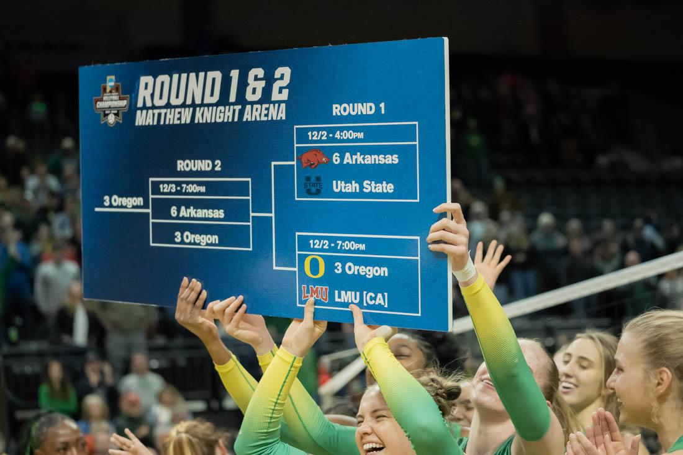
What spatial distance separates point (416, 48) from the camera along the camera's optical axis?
2.43 m

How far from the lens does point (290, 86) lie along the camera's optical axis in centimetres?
273

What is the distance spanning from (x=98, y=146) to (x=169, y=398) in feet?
13.6

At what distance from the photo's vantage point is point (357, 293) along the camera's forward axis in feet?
8.37

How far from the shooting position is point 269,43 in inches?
539

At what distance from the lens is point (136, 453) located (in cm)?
276

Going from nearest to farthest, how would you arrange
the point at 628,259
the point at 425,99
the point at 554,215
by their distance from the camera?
the point at 425,99
the point at 628,259
the point at 554,215

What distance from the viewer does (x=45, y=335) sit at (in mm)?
9094

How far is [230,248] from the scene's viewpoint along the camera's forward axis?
288 centimetres

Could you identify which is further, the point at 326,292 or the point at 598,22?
the point at 598,22

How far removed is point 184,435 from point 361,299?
35.7 inches

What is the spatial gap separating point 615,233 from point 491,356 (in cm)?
943

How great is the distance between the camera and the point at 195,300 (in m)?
2.94

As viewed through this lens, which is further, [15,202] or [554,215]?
[554,215]

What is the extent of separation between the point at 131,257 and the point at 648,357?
5.52 feet

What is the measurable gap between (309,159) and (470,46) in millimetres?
12882

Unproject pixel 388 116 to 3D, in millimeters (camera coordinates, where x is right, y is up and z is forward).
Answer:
(121, 286, 2486)

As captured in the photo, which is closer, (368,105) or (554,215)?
(368,105)

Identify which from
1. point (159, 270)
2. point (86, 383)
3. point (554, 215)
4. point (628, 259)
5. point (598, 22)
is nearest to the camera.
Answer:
point (159, 270)

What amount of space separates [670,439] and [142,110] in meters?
1.90

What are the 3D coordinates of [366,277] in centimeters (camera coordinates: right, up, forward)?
(7, -13, 253)

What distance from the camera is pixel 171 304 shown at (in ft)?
10.1

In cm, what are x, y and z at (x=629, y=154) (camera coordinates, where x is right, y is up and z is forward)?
(461, 117, 1542)
